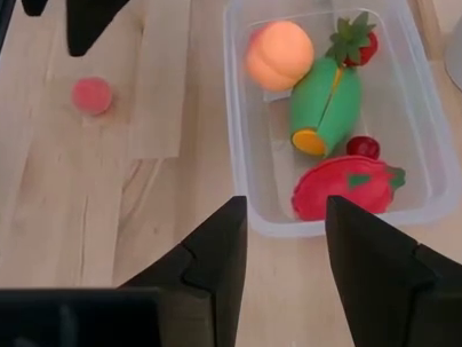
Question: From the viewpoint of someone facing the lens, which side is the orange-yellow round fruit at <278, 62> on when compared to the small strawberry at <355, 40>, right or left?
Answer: right

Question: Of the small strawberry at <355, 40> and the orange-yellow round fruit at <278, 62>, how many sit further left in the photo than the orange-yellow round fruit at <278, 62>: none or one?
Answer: none

